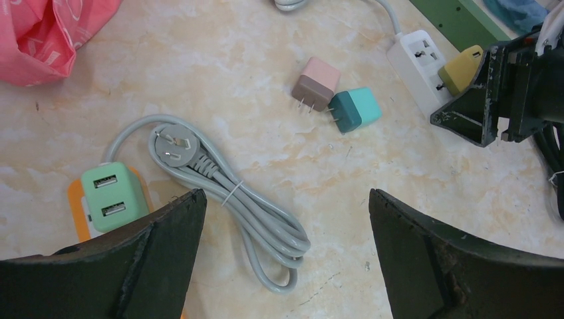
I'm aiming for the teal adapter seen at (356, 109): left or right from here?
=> right
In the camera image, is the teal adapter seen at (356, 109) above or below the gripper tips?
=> Above
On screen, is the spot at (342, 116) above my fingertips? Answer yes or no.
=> Yes
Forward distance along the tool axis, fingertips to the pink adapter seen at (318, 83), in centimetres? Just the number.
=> 17.6
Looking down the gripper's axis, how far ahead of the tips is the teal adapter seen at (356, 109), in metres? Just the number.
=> 0.157
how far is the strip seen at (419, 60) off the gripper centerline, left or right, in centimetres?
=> right 16.5
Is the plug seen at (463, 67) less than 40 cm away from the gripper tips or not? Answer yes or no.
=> Yes
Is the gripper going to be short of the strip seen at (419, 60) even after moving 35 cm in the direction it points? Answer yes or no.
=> No
